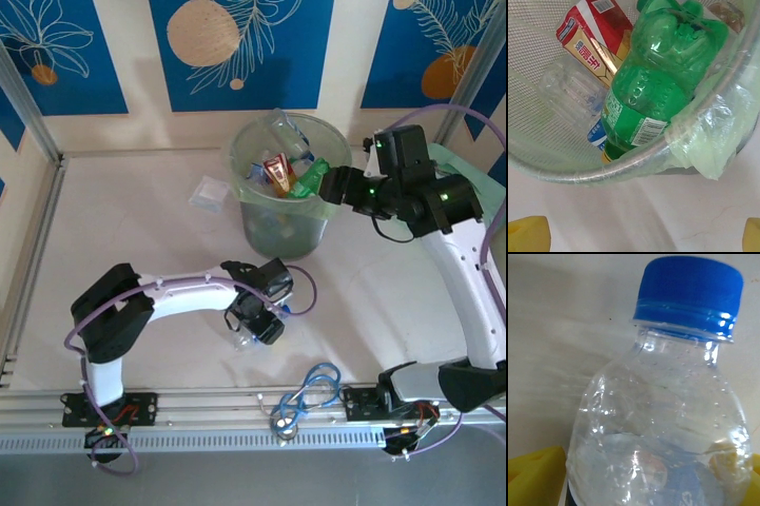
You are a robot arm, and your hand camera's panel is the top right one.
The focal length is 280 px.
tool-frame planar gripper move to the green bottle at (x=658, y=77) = Right: 8 mm; up: 24 mm
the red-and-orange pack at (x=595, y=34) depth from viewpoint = 237 mm
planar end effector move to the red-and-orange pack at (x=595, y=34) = Left: 43 mm; up: 41 mm
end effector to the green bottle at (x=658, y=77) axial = 105 mm
